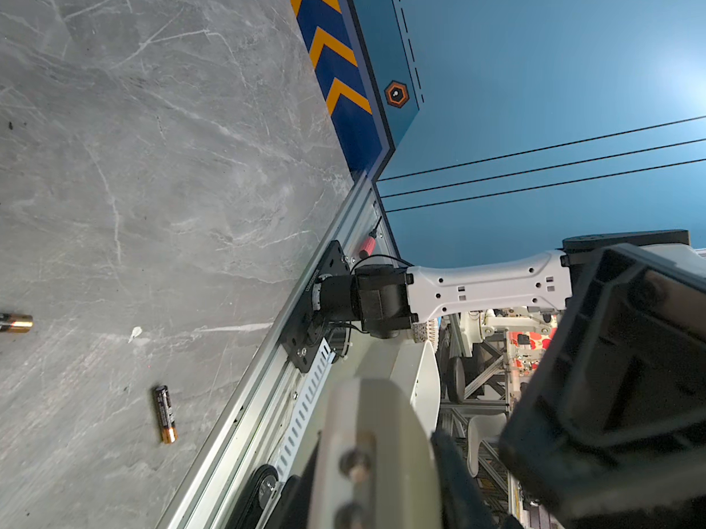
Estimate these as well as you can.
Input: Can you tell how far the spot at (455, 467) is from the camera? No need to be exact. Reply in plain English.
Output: Seen from the camera, the spot at (455, 467) lies at a depth of 0.08 metres.
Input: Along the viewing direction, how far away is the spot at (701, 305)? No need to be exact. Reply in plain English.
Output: In this image, the depth of the spot at (701, 305) is roughly 0.10 metres.
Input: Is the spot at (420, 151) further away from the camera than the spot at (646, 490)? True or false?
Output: True.
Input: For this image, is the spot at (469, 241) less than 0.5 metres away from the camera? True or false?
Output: False.
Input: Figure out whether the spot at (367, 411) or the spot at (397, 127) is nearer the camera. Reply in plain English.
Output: Comparing the spot at (397, 127) with the spot at (367, 411), the nearer to the camera is the spot at (367, 411).
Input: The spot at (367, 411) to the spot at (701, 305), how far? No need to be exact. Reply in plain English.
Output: A string stretched from the spot at (367, 411) to the spot at (701, 305) would measure 0.09 metres.
